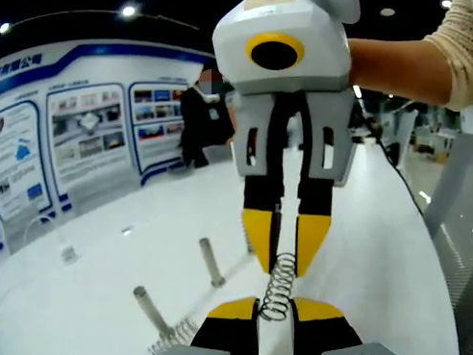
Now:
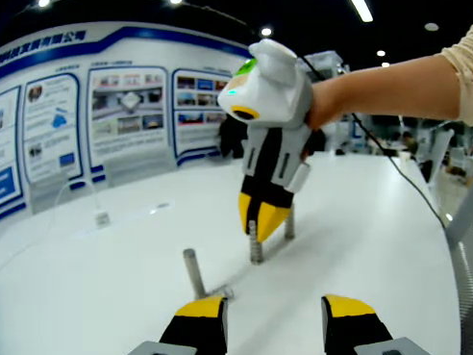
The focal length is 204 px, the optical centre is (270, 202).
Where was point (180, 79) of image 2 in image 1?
[136, 93]
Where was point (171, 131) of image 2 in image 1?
[133, 147]
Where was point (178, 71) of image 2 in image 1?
[134, 85]
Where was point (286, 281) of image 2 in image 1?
hidden
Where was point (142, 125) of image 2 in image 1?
[104, 145]
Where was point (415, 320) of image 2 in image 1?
[404, 328]
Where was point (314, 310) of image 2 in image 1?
[287, 334]
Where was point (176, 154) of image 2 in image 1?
[140, 170]
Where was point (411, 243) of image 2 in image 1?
[388, 237]
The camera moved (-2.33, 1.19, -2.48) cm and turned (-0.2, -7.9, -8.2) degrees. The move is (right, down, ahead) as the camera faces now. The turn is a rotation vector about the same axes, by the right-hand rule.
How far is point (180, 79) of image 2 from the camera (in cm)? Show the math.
Match in image 1: (136, 93)
Lens distortion: too large to triangulate
Depth ~ 191.5 cm
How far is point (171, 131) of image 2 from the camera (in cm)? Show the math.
Match in image 1: (133, 147)
Lens distortion: too large to triangulate
Depth ~ 201.7 cm
